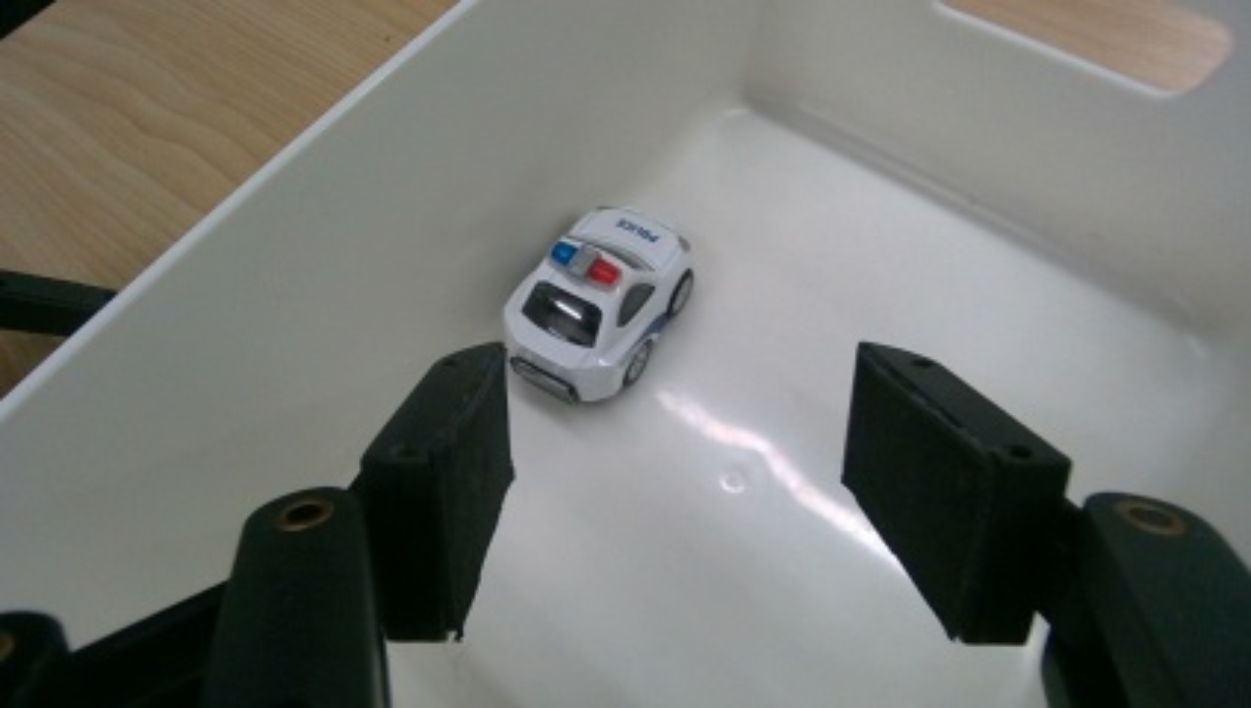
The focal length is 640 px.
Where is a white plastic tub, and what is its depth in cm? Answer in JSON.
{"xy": [945, 199], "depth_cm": 21.3}
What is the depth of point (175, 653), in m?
0.062
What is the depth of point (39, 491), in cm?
12.5
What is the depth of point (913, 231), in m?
0.211
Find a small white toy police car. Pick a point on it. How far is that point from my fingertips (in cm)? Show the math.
Where the fingertips would meet: pixel (675, 390), depth ≈ 11.2 cm
Small white toy police car: pixel (591, 308), depth ≈ 17.6 cm
Forward = object depth - fingertip depth = 17.6 - 11.2 = 6.4 cm
Right of the fingertips ≈ -1.8 cm
Down from the fingertips ≈ -1.9 cm
Distance = √(forward² + right² + down²) = √(6.4² + (-1.8)² + (-1.9)²) = 6.9 cm
